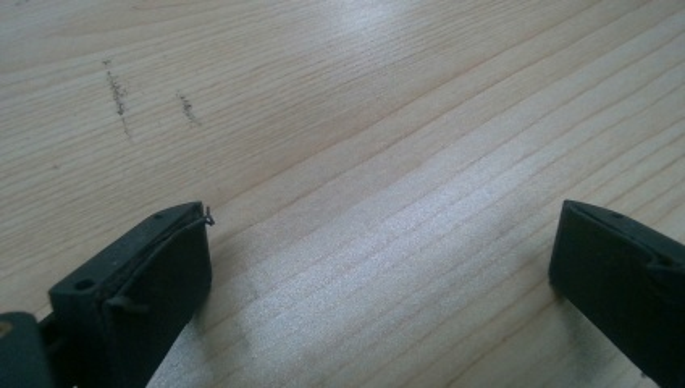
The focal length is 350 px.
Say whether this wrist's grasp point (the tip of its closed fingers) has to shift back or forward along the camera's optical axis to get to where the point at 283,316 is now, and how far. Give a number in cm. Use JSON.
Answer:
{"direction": "back", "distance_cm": 2.1}

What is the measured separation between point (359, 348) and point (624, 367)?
0.066m

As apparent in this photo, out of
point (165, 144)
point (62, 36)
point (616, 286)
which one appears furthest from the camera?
point (62, 36)

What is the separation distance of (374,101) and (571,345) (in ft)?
0.305

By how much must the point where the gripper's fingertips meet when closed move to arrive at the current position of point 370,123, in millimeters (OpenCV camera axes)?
(0, -32, 7)

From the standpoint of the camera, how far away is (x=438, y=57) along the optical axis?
134mm

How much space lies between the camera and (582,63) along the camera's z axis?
0.434ft

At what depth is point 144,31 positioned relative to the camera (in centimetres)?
14.1

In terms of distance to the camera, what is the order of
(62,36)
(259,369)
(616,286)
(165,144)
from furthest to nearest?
(62,36), (165,144), (259,369), (616,286)

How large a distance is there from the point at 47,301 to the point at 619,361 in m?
0.151

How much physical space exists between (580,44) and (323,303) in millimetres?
139

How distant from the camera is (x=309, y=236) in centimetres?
10.3

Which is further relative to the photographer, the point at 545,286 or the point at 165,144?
the point at 165,144

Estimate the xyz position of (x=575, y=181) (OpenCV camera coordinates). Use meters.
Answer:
(0.074, -0.004, 0.110)

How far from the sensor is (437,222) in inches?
4.11

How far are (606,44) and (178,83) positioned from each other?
16.6 centimetres

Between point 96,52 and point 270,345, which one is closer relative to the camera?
point 270,345

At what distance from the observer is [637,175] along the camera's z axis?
0.111m

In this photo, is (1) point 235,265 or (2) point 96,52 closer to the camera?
(1) point 235,265

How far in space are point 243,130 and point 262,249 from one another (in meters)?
0.043

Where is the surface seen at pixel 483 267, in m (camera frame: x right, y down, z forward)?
(0.040, 0.021, 0.098)

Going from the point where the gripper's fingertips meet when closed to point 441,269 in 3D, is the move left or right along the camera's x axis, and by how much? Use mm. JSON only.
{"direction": "right", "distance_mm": 18}

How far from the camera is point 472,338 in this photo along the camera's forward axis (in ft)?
0.296

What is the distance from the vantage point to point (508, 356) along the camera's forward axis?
0.088 m

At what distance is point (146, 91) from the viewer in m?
0.127

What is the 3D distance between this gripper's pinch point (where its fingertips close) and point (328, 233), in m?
0.018

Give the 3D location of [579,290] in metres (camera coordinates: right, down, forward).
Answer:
(0.052, 0.021, 0.077)
